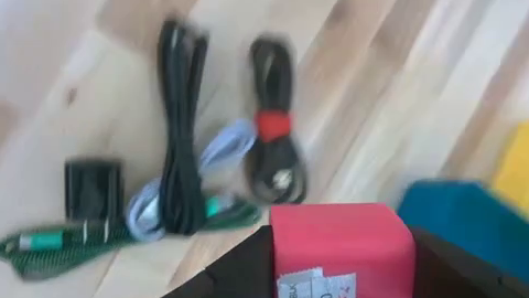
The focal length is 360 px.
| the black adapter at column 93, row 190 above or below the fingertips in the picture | above |
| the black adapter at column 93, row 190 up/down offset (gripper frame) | 31 millimetres down |
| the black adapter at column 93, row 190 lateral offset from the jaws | 148 millimetres to the left |
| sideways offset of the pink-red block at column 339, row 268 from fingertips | 2 millimetres to the left |
